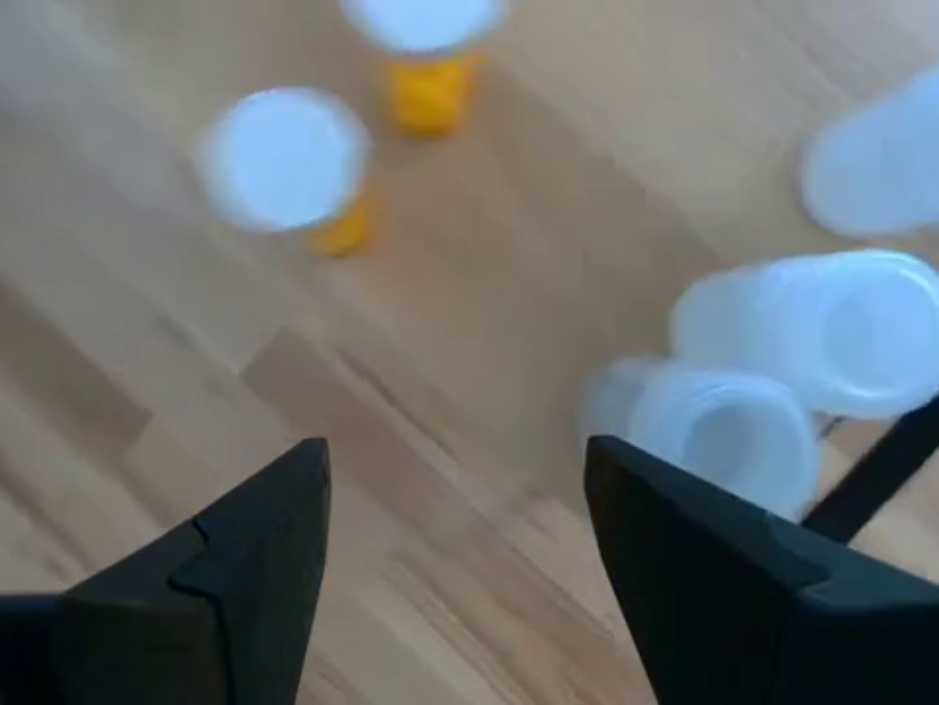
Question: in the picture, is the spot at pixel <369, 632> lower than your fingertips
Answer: yes

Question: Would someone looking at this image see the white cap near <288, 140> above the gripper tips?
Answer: yes

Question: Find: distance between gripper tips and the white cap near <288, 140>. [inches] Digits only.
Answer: 2.6

